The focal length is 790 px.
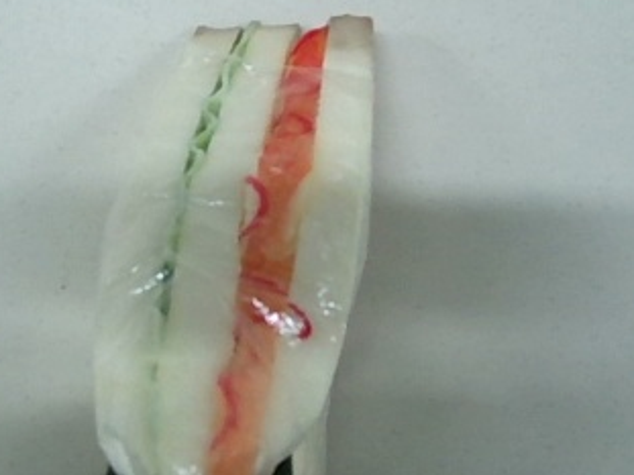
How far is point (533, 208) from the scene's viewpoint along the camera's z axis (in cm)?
22.0

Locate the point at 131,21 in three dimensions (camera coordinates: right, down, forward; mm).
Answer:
(-49, -56, 202)

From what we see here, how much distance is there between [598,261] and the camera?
8.84 inches

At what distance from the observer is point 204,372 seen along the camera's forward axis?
0.429 ft

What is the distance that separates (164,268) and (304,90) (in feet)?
0.17

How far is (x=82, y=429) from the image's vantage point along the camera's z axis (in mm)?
222

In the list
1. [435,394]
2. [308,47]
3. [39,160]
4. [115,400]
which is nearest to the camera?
[115,400]

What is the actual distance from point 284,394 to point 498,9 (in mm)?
127

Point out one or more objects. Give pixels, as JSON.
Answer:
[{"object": "clear wrap", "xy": [133, 298]}]

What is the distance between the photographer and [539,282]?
0.736 ft

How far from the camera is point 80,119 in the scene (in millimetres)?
206

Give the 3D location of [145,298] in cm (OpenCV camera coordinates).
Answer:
(-3.0, 1.1, 13.7)

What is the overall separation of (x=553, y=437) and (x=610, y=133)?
0.289ft

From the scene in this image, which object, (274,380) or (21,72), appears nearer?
(274,380)

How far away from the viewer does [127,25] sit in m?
0.20

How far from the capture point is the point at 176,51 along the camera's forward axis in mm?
204

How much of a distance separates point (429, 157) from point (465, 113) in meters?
0.01

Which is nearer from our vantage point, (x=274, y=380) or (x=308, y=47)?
(x=274, y=380)
